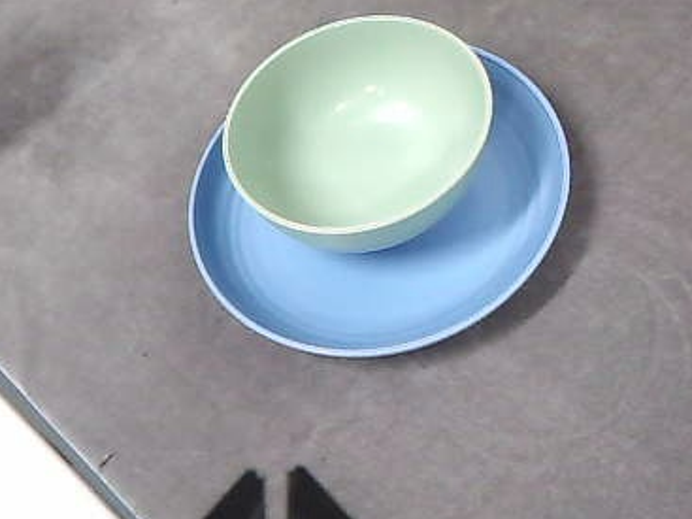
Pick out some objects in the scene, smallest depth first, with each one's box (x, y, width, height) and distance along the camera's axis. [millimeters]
1. blue plate: [189, 49, 380, 308], 422 mm
2. light green bowl: [222, 15, 270, 238], 473 mm

